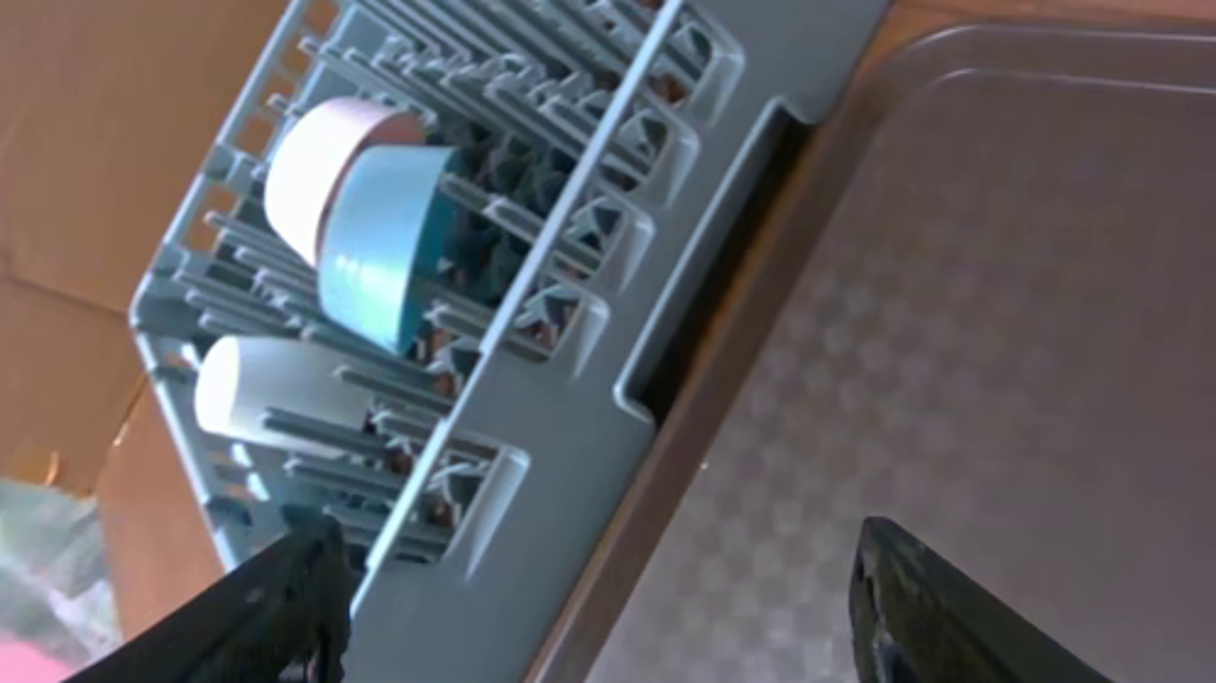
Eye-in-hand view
Q1. From the image, estimate how long the blue bowl really is. Roughly is fine. Write numbers in words.
A1. ten centimetres

Q2. Grasp planning: width of the blue bowl? Roughly is fine. Write numbers in words.
A2. six centimetres

Q3. If I drew a straight line from the blue bowl near 387,226 to the brown tray near 1063,290, how long would it be? Roughly is fine. Write numbers in words.
A3. twenty-nine centimetres

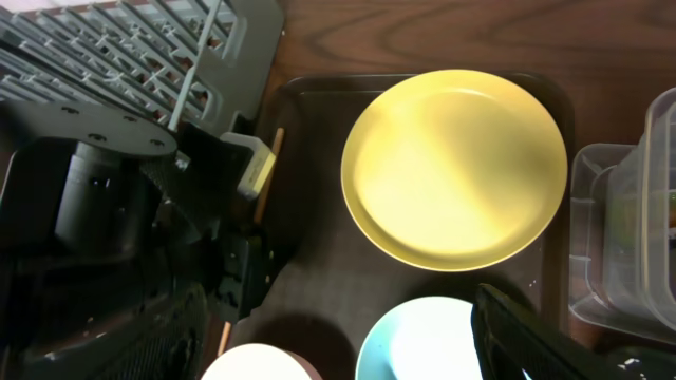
Q4. Grasp planning: width of the yellow plate? Roughly is fine. Write numbers in words.
A4. nineteen centimetres

Q5. If I drew a straight line from the light blue bowl near 418,343 to the yellow plate near 454,167, how long would it be? Roughly is fine. Write numbers in words.
A5. fifteen centimetres

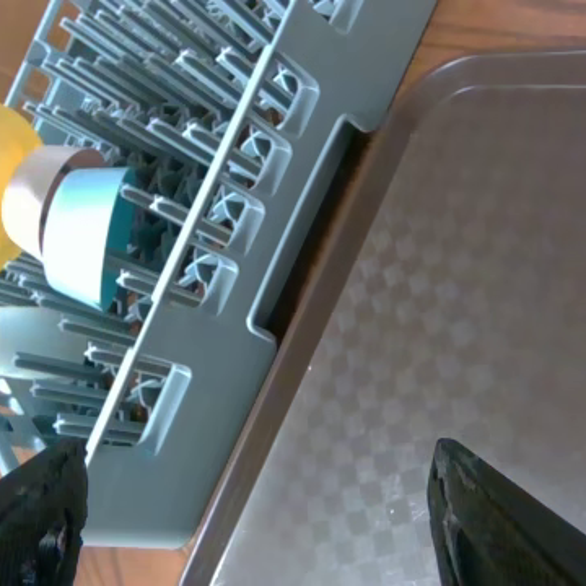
Q6. Grasp planning: width of the cup near 90,217? Roughly is fine. Write numbers in words.
A6. six centimetres

Q7. If I drew a straight line from the brown tray near 551,324 to the cup near 90,217, how long would it be? Roughly is fine. Write numbers in words.
A7. thirty centimetres

